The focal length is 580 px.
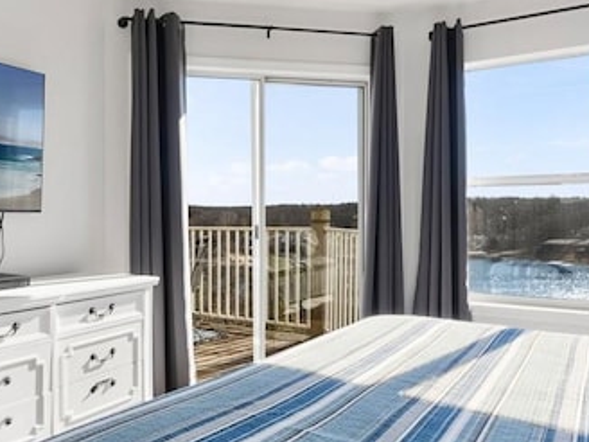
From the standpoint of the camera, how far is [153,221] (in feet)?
10.7

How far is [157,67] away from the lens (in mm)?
3256

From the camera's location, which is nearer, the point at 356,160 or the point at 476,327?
the point at 476,327

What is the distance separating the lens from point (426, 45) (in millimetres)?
3646

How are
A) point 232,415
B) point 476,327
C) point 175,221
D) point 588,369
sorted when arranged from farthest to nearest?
point 175,221 > point 476,327 > point 588,369 > point 232,415

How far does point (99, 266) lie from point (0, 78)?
118cm

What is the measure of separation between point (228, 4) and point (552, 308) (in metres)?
2.62

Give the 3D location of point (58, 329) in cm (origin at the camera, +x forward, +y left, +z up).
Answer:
(243, 100, -46)

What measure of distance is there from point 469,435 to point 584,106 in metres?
2.82

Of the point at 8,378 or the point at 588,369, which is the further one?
the point at 8,378

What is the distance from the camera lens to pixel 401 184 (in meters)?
3.70

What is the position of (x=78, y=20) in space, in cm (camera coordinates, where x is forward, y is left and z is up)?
(313, 121, 112)

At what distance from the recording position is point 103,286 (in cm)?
262

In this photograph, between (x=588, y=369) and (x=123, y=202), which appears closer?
(x=588, y=369)

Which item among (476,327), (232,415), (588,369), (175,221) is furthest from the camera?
(175,221)

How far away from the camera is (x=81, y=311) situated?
8.36 ft

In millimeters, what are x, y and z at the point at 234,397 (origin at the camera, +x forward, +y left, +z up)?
(1314, 137, -393)

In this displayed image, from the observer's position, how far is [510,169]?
3.61 m

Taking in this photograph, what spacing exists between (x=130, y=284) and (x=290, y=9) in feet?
6.48

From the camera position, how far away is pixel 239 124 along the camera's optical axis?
3.63m

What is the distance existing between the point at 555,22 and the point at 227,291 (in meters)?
2.49

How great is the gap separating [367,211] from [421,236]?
0.36 meters

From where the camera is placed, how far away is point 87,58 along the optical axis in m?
3.20
